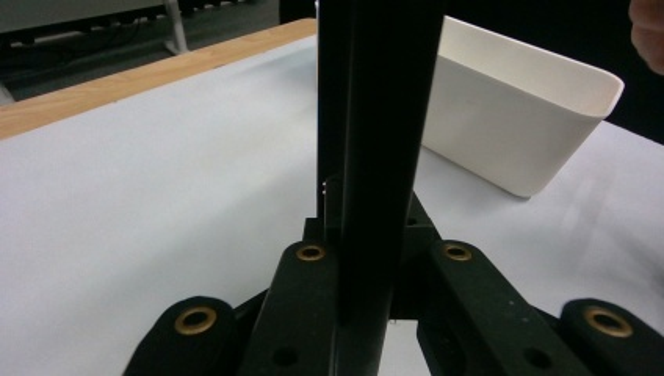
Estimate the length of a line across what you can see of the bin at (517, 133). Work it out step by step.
Actual span ≈ 13.6 cm
Edge pixels: (490, 181), (536, 48)
Span in the image = √((536 − 490)² + (181 − 48)²) = 141 px
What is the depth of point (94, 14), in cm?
139.2
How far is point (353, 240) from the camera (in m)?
0.069
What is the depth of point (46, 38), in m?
1.713
